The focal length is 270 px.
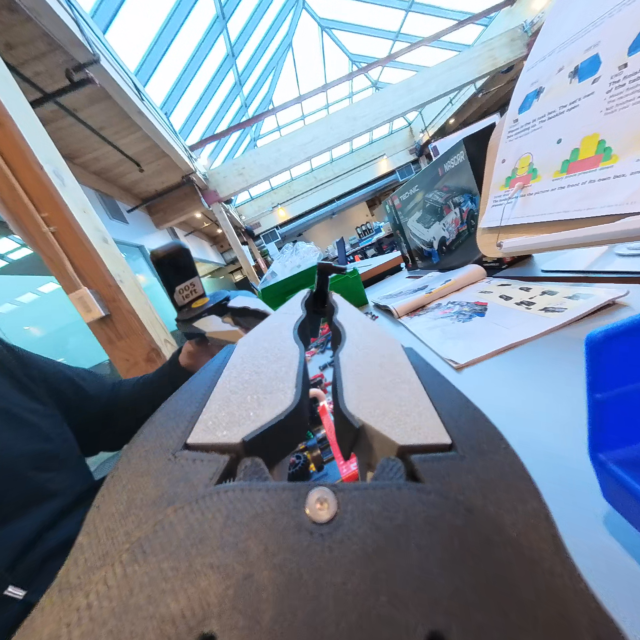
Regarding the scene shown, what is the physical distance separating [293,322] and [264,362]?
0.03m

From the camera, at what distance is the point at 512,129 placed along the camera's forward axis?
0.42 metres

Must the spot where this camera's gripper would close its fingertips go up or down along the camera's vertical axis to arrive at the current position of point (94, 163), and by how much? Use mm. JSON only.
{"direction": "up", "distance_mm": 2157}

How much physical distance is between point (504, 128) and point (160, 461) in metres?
0.61

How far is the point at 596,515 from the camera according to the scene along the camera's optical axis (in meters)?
0.14

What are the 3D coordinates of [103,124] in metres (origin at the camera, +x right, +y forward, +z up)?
(-2.597, 3.216, 2.342)

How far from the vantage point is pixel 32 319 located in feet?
8.44

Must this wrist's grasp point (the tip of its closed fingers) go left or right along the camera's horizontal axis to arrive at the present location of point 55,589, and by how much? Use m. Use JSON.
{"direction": "left", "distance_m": 0.042}

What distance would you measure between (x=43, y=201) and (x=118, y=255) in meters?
0.27

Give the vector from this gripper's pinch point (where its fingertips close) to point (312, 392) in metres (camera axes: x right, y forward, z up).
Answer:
(-0.007, 0.116, -0.087)

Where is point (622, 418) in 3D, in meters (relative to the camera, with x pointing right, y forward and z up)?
(0.121, 0.107, -0.039)

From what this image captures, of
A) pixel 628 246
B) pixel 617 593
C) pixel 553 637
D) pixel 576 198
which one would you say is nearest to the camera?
pixel 553 637

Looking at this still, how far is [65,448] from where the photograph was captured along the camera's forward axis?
0.36 metres

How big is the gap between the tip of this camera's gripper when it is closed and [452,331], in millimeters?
303

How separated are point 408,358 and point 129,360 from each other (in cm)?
124.8

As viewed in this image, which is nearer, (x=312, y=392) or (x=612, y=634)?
(x=612, y=634)

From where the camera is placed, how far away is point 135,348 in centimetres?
105.2

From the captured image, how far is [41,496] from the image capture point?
30.0 centimetres

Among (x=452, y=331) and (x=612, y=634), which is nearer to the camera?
(x=612, y=634)

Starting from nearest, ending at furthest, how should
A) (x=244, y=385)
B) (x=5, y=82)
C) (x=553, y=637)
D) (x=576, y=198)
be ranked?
(x=553, y=637), (x=244, y=385), (x=576, y=198), (x=5, y=82)

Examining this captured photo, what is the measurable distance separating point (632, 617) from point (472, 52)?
7.56m

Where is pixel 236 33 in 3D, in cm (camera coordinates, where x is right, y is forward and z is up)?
(-138.4, 445.2, 474.5)

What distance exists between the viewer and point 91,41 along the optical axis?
2.20m

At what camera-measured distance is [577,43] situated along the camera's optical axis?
34.2 cm

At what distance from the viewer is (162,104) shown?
433.0cm

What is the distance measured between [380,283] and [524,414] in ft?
2.76

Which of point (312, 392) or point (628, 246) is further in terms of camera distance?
point (628, 246)
